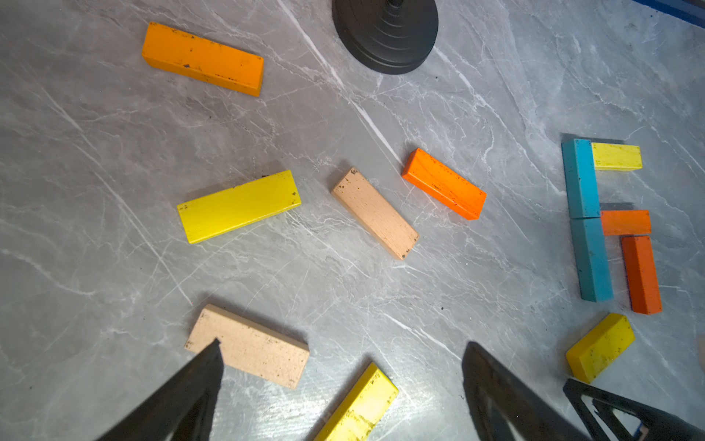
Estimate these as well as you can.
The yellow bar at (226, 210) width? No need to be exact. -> 3 cm
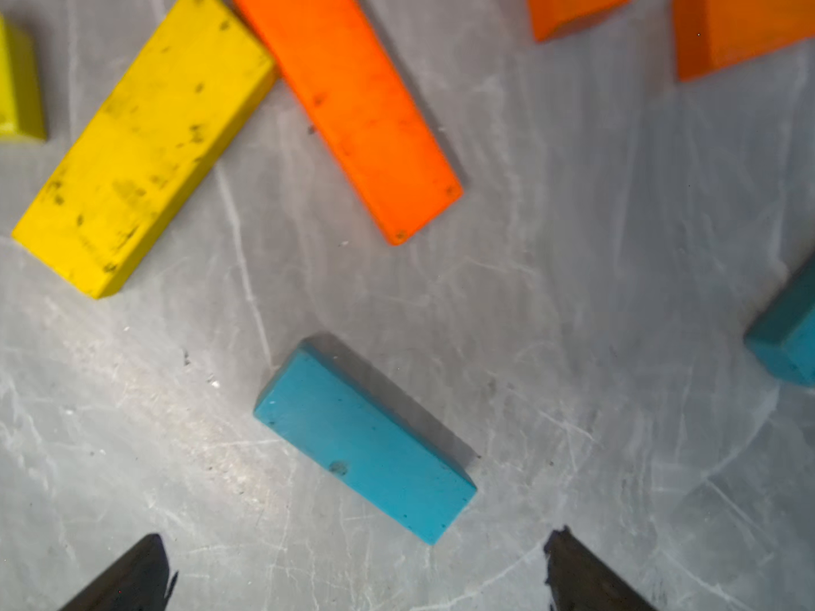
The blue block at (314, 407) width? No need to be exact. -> 3 cm
